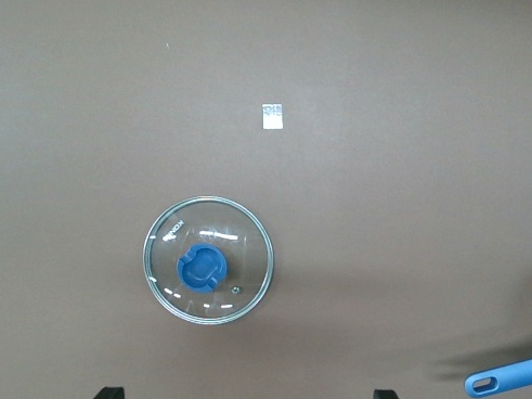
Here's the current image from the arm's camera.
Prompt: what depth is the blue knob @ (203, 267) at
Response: 51.2cm.

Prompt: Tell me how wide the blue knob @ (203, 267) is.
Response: 6.0cm.

